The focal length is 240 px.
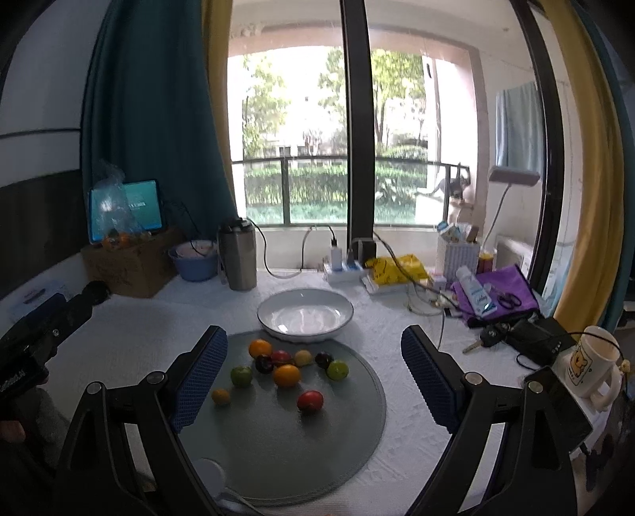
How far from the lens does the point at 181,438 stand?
206mm

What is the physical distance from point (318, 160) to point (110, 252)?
1.810m

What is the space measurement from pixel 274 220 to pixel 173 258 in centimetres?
168.9

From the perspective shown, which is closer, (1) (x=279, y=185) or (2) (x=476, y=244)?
(2) (x=476, y=244)

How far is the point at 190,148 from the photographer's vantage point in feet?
1.882

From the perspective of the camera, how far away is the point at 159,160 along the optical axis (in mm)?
609

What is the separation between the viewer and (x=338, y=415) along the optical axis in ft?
0.843

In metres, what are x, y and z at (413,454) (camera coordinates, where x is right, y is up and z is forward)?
(0.112, -0.218, 0.192)

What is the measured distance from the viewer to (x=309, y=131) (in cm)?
184.7

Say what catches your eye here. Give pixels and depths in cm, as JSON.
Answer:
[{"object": "yellow bag", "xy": [393, 270], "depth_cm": 53.3}, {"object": "cardboard box", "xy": [126, 262], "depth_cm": 47.0}, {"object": "blue basin", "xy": [194, 262], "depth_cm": 57.3}, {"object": "steel flask", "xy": [237, 256], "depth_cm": 55.5}, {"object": "empty white bowl", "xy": [304, 314], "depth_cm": 47.2}, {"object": "round grey mat", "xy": [317, 445], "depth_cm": 21.7}]

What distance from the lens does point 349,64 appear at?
52.3 cm

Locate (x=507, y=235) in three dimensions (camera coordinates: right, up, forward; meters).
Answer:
(1.898, 0.233, 1.827)

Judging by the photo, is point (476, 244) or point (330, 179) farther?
point (330, 179)

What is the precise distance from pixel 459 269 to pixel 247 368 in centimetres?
45.5

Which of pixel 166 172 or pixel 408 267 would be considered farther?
pixel 166 172

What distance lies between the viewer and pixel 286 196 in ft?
6.910

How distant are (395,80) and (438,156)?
2.669 ft

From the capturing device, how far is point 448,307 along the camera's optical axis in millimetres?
448
